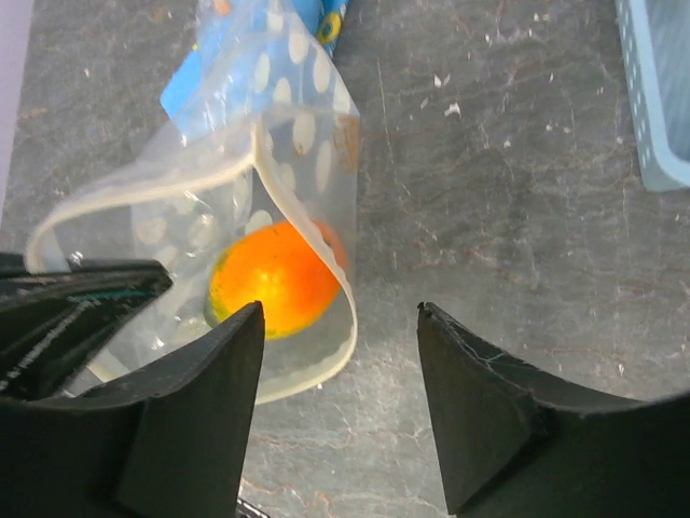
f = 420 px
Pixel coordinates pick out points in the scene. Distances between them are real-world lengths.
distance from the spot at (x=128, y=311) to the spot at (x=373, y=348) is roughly 178 mm
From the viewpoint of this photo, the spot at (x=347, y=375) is 325 mm away.
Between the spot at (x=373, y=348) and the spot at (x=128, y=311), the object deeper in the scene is the spot at (x=373, y=348).
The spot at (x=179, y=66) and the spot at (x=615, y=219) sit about 413 mm from each other.
